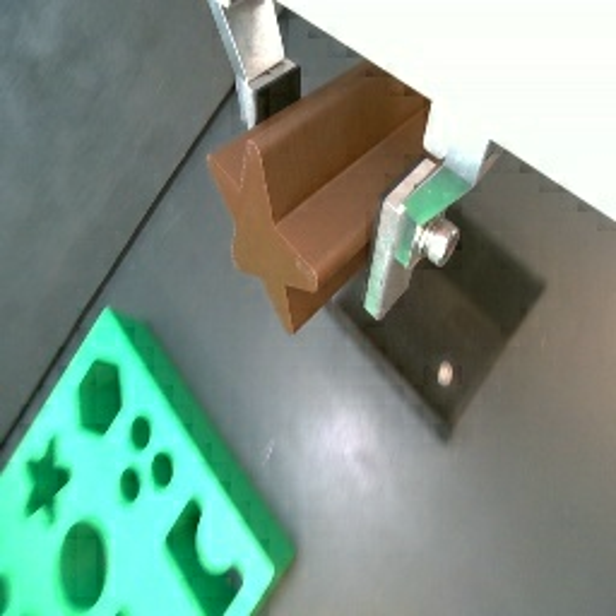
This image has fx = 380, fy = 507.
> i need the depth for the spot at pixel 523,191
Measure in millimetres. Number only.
299
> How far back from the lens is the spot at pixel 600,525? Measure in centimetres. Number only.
24.8
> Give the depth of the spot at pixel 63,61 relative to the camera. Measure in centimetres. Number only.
34.7
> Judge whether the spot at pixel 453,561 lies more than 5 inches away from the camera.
Yes.
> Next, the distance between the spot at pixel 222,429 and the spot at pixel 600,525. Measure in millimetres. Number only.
287
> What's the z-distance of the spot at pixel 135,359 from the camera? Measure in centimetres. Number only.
32.4
